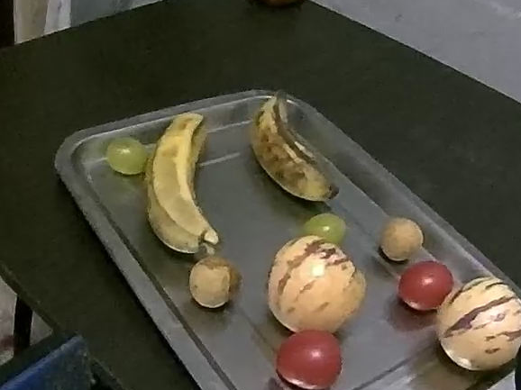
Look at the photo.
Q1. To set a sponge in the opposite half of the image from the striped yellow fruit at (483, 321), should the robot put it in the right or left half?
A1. left

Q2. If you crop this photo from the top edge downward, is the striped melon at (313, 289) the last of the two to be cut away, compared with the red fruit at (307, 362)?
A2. no

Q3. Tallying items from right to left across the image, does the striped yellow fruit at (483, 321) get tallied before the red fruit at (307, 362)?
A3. yes

